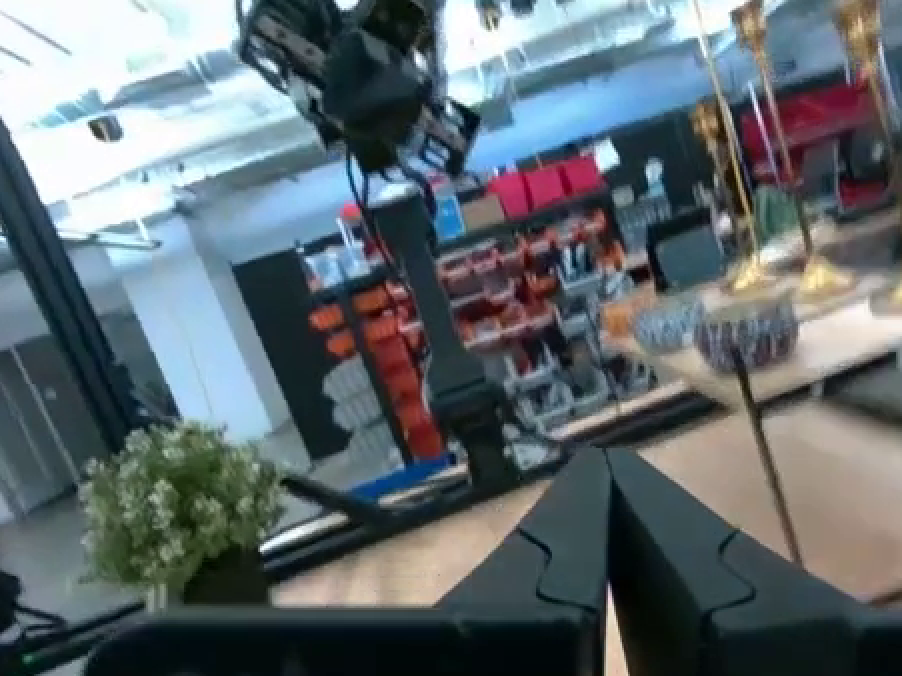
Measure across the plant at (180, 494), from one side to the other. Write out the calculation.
Actual span ≈ 14.5 cm
Edges: (175, 425), (187, 580)
Apparent span = sqrt((187 - 175)^2 + (580 - 425)^2) = 155 px
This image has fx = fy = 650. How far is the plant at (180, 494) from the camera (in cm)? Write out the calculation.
Depth = focal length * actual span / apparent span = 650 * 14.5 / 155 = 60.8 cm
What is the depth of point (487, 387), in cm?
75.3
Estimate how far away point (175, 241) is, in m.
4.82
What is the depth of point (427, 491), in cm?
83.7
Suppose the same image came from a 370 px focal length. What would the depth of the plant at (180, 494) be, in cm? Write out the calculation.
Depth = focal length * actual span / apparent span = 370 * 14.5 / 155 = 34.6 cm
